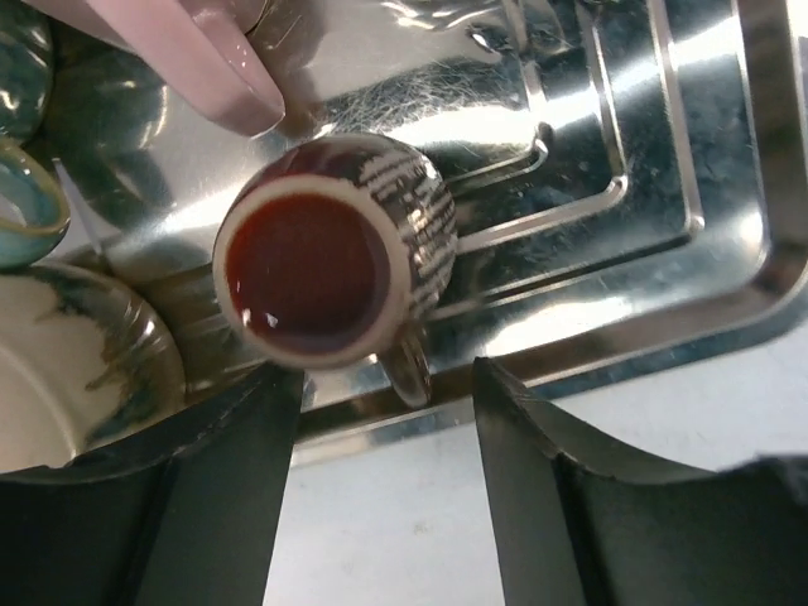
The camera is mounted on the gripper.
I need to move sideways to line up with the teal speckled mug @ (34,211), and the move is 11.4 cm left.
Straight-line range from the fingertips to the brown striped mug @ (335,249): 5.5 cm.
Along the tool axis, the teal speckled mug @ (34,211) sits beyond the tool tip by 4.1 cm.
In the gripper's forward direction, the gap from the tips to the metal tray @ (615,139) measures 7.5 cm.
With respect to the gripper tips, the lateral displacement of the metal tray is 7.7 cm right.
